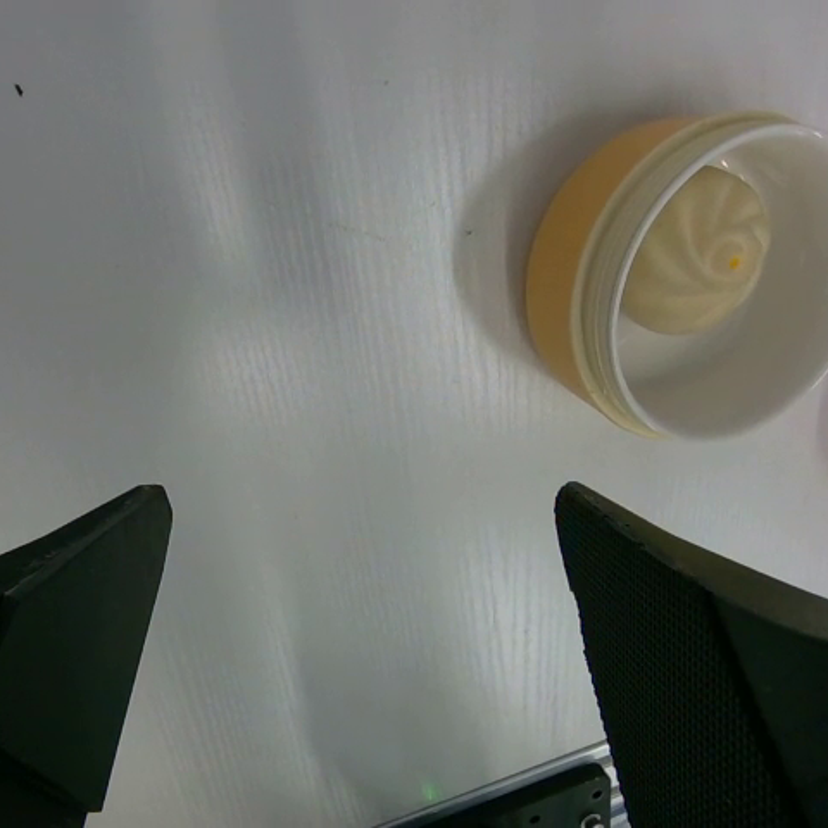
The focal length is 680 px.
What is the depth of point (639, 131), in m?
0.233
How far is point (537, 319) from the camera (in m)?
0.252
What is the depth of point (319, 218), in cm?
23.0
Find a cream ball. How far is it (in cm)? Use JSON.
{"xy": [697, 259], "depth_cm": 22.2}
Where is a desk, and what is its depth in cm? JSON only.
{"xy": [225, 259], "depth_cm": 22.7}
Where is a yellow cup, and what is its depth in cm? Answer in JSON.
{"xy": [568, 276], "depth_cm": 22.7}
